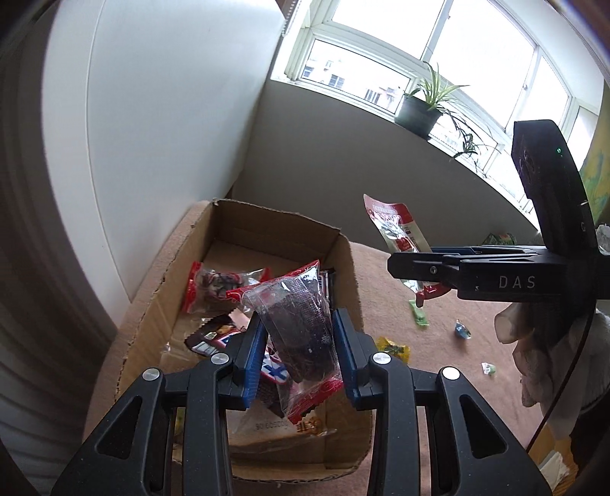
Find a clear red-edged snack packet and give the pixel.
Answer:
[301, 324]

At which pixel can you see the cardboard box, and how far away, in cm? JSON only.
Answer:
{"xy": [153, 316], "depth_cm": 14.7}

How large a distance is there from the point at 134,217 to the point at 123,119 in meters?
0.098

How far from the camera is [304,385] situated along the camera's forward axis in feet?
0.360

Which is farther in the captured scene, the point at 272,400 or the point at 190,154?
the point at 190,154

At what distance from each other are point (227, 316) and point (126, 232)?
12.8 centimetres

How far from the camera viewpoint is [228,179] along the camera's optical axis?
0.571m

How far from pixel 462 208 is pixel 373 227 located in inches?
15.72

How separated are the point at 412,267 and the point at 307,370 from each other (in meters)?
0.086

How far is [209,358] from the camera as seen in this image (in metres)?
0.075

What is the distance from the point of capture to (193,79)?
19.2 cm

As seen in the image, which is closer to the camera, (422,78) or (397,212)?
(397,212)

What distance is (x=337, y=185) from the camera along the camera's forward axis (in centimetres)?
76.0

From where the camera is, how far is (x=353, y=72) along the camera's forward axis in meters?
1.073

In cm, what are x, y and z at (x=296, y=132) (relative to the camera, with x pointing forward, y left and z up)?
(64.8, 1.4, 36.7)

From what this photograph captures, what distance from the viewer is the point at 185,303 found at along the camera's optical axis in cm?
20.9

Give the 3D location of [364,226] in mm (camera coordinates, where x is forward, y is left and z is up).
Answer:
(861, -242, 103)

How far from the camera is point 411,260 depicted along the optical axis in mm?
133

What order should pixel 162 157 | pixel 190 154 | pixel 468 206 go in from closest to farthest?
pixel 162 157, pixel 190 154, pixel 468 206
